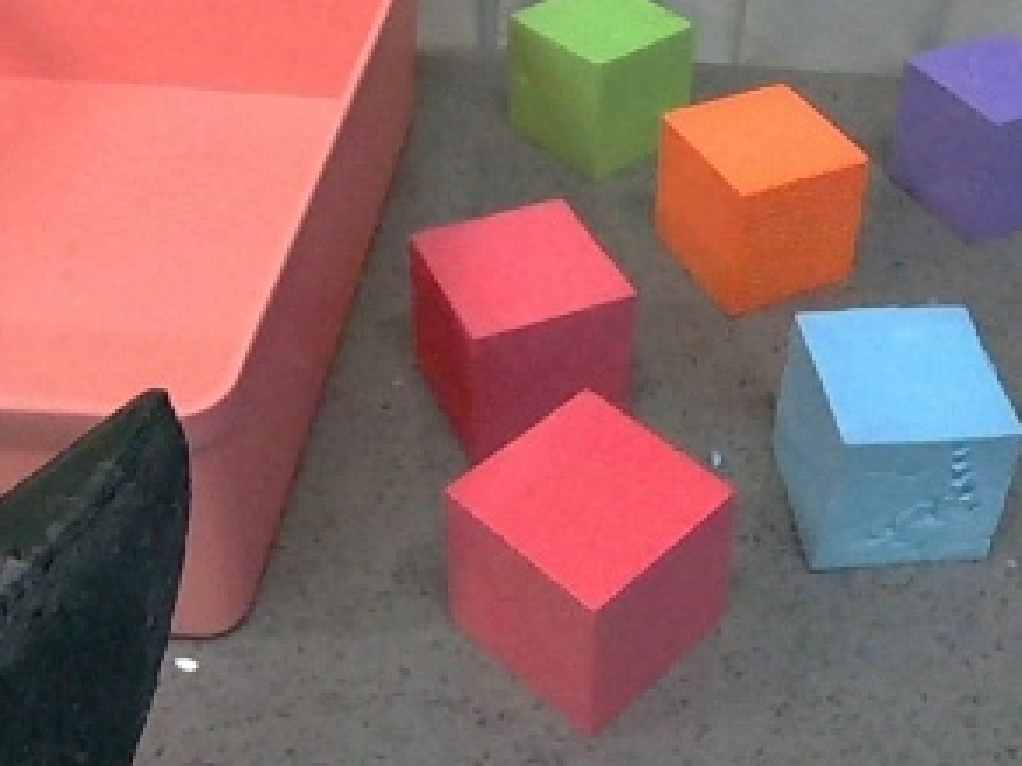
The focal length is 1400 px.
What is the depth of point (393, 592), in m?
0.431
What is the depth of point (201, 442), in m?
0.360
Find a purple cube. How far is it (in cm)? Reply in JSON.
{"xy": [995, 120], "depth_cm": 57.8}
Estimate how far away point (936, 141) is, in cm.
61.3
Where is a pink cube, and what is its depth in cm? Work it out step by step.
Position in the image: (589, 536)
Opposite edges: (495, 456), (688, 649)
Apparent size = sqrt((688 - 495)^2 + (649 - 456)^2) = 273 px
Physical size ≈ 8.1 cm
Depth = focal length * physical size / apparent size = 1400 * 8.1 / 273 = 41.5 cm
